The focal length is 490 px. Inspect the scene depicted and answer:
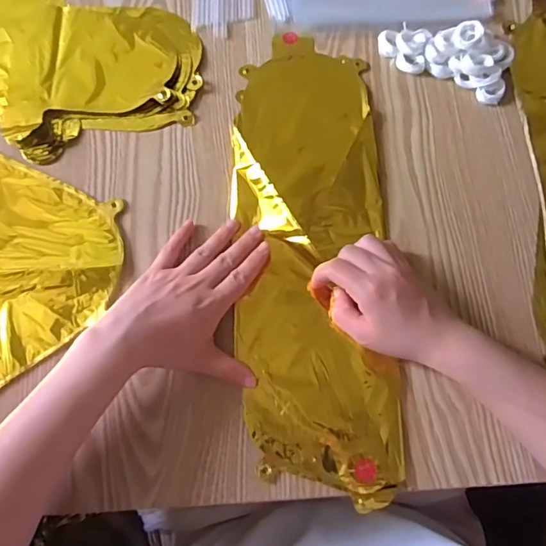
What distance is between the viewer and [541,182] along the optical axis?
1.495ft

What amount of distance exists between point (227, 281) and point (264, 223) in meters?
0.065

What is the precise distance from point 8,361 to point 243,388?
20.0cm

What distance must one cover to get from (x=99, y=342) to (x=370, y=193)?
266 mm

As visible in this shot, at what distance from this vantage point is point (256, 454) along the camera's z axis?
0.394m

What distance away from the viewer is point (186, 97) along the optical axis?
481 mm

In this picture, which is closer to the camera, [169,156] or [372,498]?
[372,498]

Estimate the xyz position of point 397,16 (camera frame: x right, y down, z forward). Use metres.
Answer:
(0.128, -0.265, 0.509)

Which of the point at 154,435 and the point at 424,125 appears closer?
the point at 154,435

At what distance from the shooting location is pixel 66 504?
385 mm

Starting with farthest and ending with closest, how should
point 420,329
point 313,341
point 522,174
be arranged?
point 522,174 > point 313,341 > point 420,329

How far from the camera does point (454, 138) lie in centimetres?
47.3

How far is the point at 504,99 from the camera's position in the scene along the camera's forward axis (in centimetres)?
48.5

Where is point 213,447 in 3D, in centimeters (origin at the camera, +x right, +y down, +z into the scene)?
(-4.8, 14.0, 39.6)

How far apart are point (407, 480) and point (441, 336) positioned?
11.9 cm

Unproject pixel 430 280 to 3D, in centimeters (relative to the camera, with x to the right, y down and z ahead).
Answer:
(13.8, 0.6, 43.4)

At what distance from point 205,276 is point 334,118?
200 millimetres

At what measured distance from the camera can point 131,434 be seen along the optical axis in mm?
399

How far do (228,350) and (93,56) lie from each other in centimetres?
32.5

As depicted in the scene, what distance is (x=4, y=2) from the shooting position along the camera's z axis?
1.686 feet

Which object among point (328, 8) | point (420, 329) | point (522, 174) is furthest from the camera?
point (328, 8)

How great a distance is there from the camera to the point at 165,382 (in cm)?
41.3
